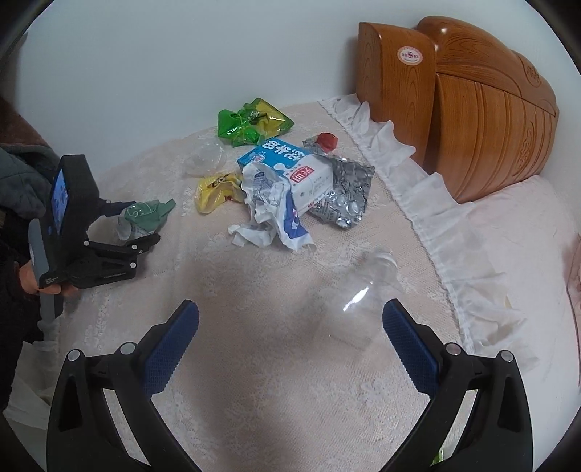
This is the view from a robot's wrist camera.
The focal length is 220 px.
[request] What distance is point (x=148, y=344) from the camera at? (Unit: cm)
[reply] About 6.6cm
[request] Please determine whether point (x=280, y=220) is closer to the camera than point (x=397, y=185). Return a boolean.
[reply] True
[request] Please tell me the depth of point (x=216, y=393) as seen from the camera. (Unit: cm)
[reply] About 16.7cm
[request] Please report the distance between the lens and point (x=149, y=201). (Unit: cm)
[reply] About 27.8cm
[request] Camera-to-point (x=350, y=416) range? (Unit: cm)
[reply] About 14.5cm
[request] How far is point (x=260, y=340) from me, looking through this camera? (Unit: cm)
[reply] About 19.3cm
